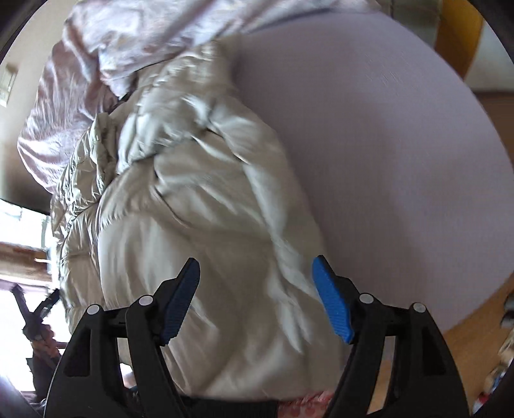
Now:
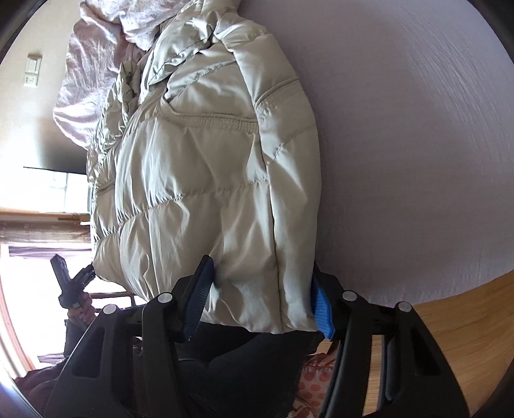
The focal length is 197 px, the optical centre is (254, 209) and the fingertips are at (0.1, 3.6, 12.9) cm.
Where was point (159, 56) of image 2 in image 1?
[147, 131]
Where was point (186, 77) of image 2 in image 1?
[185, 176]
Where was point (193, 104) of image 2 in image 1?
[201, 217]
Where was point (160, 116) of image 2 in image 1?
[157, 216]
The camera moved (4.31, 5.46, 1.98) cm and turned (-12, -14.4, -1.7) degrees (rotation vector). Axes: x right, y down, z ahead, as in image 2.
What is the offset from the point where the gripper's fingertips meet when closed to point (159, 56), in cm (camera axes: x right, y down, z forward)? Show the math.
Same point in image 1: (147, 131)
Lens distortion: too large to triangulate
Depth by eye ≈ 15.7 cm
Right of the camera ≈ -11.0 cm
Down from the camera ≈ -17.9 cm
From the fingertips = (right, down, depth) - fingertips = (-11.0, -17.9, 15.7) - (0.1, 3.6, 12.9) = (-11.1, -21.5, 2.8) cm
Between the fingers? no
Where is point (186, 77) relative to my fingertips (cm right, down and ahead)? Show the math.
Same point in image 1: (185, 176)
Lens distortion: too large to triangulate
Depth by eye ≈ 14.3 cm
Right of the camera ≈ -6.3 cm
Down from the camera ≈ -12.1 cm
From the fingertips = (right, down, depth) - fingertips = (-6.3, -12.1, 14.3) - (0.1, 3.6, 12.9) = (-6.4, -15.7, 1.4) cm
Between the fingers? no
